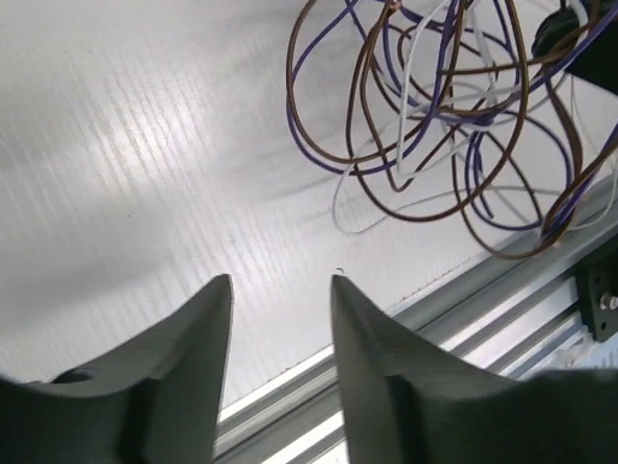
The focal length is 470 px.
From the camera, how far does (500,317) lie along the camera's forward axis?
32.2cm

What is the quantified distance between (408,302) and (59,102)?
206 mm

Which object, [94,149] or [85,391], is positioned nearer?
[85,391]

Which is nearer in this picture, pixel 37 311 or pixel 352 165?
pixel 37 311

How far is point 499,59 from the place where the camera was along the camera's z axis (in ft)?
0.906

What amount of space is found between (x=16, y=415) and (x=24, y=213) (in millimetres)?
168

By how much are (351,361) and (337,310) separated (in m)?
0.029

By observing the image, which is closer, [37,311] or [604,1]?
[604,1]

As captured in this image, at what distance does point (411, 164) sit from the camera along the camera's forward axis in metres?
0.262

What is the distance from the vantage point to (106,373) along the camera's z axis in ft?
0.234

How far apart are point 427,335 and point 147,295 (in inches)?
6.76

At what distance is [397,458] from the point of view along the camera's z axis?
0.201 ft

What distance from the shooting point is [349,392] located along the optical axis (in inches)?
4.18

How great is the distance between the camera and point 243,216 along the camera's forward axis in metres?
0.220

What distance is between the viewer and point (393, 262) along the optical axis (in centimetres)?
26.7

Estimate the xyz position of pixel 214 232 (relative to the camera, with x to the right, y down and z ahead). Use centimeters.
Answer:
(-4.5, 0.0, 21.5)

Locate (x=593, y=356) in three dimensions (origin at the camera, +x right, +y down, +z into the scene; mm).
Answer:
(220, 97, 376)

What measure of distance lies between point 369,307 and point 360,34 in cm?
16.7

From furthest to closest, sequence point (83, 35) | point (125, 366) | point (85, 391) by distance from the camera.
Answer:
point (83, 35) → point (125, 366) → point (85, 391)

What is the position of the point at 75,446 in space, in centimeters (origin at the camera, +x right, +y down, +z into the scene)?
(-2.5, 2.2, 4.7)

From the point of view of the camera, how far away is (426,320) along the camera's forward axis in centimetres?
28.8

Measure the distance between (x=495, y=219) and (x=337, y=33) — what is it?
0.508 feet

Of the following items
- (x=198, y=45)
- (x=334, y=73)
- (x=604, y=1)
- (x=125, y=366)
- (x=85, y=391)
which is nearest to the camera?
(x=85, y=391)
